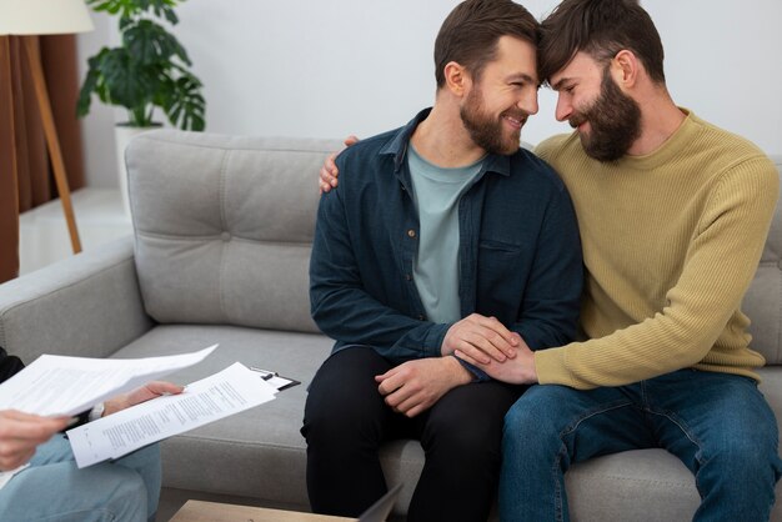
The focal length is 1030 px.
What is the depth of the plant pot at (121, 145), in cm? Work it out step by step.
Endpoints: (160, 124), (126, 216)
Physical span ≈ 32.8 cm
Span in pixels = √((160 - 126)² + (216 - 124)²) = 98 px
Distance = focal length × physical span / span in pixels = 1030 × 32.8 / 98 = 344.7 cm
